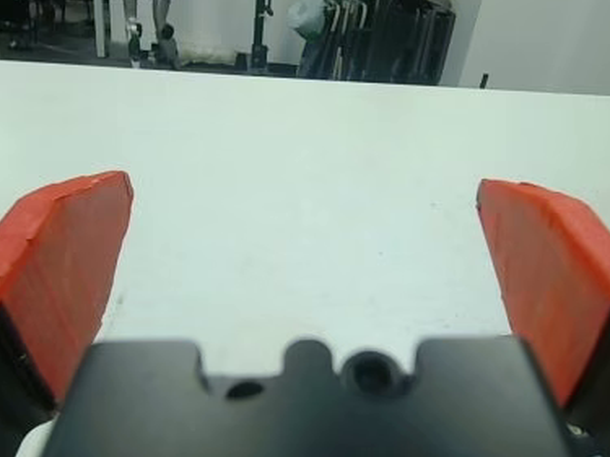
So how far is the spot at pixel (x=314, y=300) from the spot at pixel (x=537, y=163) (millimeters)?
325 mm
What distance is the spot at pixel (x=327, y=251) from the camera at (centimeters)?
31 cm
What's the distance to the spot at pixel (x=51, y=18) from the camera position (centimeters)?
371 cm
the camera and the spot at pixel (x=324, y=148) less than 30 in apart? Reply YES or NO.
YES
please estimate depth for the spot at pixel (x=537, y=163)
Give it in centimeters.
48 cm
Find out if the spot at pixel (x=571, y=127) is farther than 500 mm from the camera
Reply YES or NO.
YES
